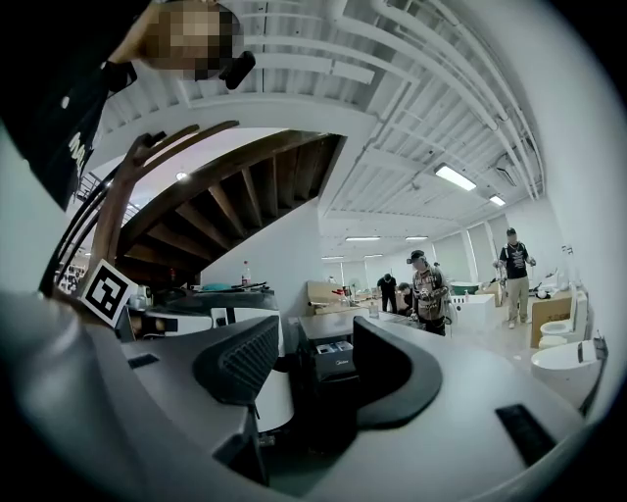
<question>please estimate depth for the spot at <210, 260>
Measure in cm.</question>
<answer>173.0 cm</answer>
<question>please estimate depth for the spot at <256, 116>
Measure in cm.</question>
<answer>89.2 cm</answer>
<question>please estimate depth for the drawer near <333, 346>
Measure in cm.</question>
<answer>62.3 cm</answer>
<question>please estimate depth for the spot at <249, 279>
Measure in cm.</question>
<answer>104.4 cm</answer>
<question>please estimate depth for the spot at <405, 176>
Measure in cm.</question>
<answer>206.2 cm</answer>
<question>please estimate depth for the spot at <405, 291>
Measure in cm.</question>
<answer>303.4 cm</answer>
